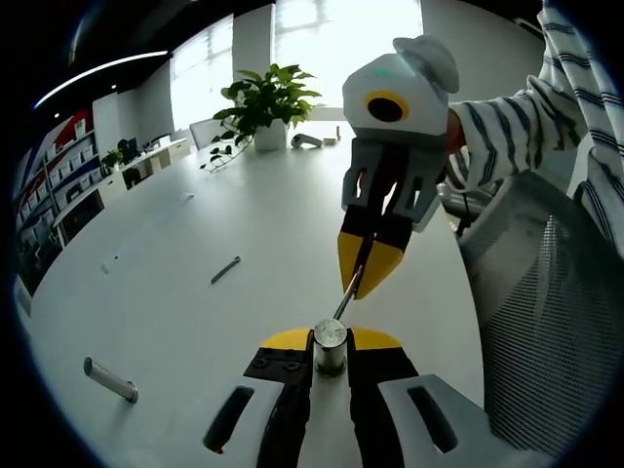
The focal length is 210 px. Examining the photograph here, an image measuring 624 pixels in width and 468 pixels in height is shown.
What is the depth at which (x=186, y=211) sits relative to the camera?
1.216ft

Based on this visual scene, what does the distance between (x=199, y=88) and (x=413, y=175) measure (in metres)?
3.797

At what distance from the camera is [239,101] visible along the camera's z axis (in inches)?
23.60

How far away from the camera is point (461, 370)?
0.424 feet

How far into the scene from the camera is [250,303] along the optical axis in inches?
7.88

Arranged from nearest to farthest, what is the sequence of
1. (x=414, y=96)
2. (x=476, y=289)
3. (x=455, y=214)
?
(x=414, y=96) < (x=476, y=289) < (x=455, y=214)

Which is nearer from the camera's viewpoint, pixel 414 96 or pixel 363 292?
pixel 414 96

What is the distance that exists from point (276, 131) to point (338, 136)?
319 millimetres

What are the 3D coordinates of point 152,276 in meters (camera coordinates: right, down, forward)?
(-0.258, 0.057, 0.221)

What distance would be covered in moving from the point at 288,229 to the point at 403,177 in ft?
0.661

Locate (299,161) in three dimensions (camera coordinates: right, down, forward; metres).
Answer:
(-0.080, -0.234, 0.596)

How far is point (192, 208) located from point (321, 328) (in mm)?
412

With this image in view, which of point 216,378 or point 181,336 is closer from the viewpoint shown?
point 216,378

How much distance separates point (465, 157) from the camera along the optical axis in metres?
0.176

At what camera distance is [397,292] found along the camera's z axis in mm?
210

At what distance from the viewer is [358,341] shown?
96 millimetres

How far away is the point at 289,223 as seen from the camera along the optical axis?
0.320 metres

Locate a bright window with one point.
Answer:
(341, 33)
